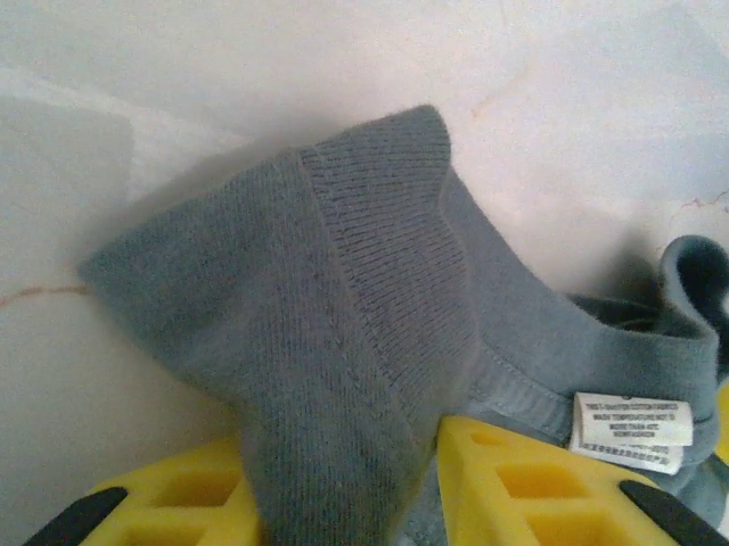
For the white care label, what's the left/right correction for the gripper? No need to be exact. Reply in plain English. It comes to 6 centimetres right.
depth from camera for the white care label
No need to be exact. Reply in plain English. The camera is 11 centimetres from the white care label.
